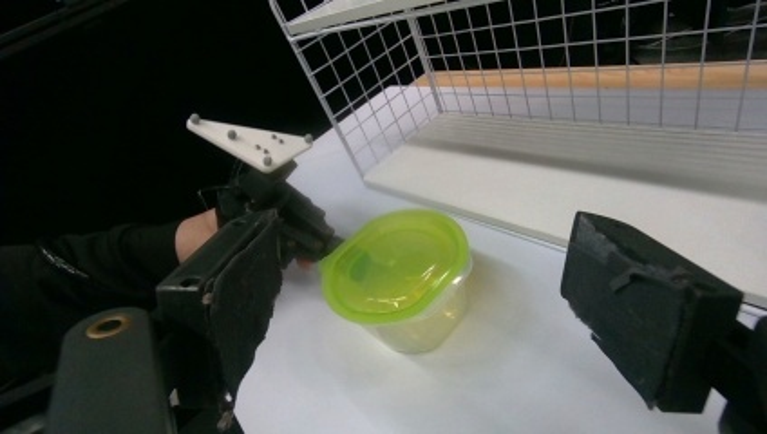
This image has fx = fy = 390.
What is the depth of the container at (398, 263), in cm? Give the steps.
True span ≈ 9.9 cm
Edges: (350, 238), (464, 309)
Span in pixels = √((464 − 350)² + (309 − 238)²) = 134 px
Depth = focal length × true span ÷ span in pixels = 390 × 9.9 ÷ 134 = 28.8 cm
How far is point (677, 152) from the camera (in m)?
0.310
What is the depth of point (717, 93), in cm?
36.2
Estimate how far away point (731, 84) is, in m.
0.363
